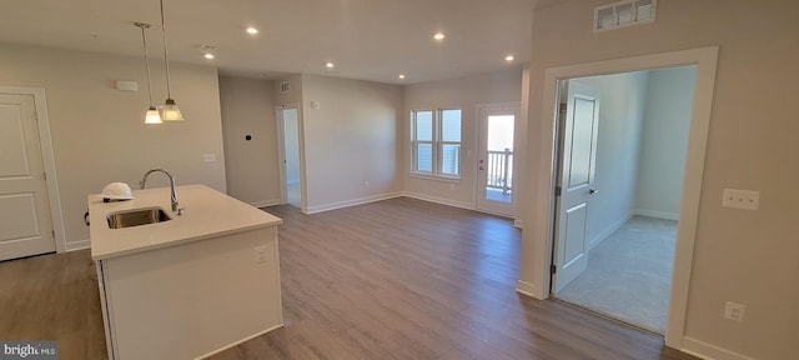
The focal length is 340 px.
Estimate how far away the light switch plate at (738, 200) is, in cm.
207.4
